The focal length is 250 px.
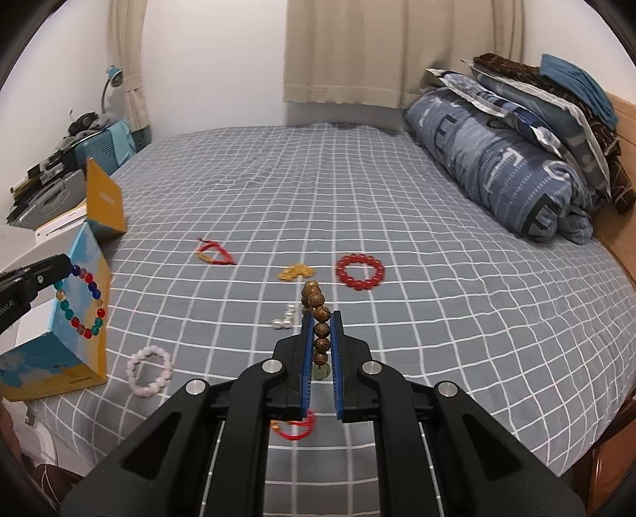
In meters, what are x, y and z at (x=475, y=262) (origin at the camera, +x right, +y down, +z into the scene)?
(0.268, 0.006, 0.377)

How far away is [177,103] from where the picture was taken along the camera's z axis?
93.6 cm

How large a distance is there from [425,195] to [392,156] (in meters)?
0.32

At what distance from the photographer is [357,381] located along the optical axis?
0.07 meters

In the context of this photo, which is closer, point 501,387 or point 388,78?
point 501,387

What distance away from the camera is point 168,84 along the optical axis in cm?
85.1

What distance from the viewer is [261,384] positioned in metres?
0.06

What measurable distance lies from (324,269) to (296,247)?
0.238 ft

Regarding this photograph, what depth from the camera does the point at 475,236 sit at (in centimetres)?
44.3

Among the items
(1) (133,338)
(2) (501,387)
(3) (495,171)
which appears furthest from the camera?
(3) (495,171)

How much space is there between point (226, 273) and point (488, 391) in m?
0.39

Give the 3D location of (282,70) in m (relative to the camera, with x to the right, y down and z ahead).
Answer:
(-0.194, -0.880, 0.883)

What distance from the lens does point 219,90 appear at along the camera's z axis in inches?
36.52

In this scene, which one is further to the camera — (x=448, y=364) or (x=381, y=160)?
(x=381, y=160)

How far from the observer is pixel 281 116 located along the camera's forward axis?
3.412 ft

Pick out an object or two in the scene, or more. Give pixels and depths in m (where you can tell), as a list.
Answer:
- brown wooden bead bracelet (318, 318)
- pink bead bracelet (150, 371)
- grey checked bed (397, 222): 0.492 m
- red bead bracelet (361, 271)
- red cord bracelet (214, 254)

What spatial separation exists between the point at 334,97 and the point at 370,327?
0.97 metres

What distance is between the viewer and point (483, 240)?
16.89 inches
